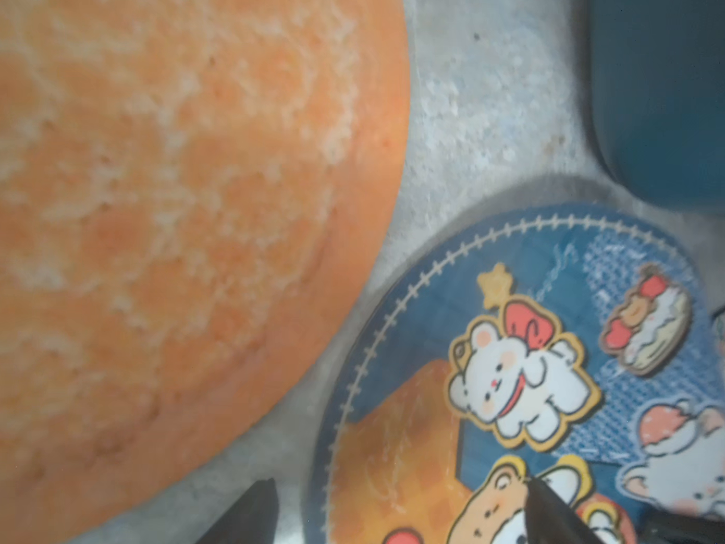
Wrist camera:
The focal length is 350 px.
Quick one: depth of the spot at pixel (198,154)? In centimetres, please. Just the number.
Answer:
8.5
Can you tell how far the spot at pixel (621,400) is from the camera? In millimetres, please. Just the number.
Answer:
120
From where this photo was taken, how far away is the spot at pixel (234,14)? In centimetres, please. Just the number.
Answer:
8.7
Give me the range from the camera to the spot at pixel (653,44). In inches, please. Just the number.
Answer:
3.9
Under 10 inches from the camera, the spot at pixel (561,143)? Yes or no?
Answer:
Yes.
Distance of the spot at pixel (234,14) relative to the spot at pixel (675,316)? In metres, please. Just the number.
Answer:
0.169
